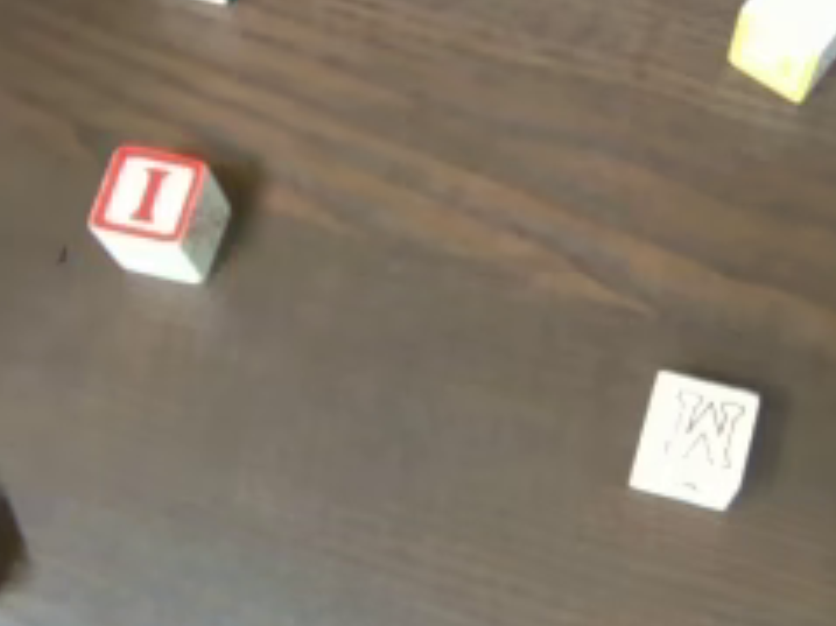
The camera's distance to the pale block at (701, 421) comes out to 0.325 m.
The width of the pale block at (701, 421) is 0.030 m.
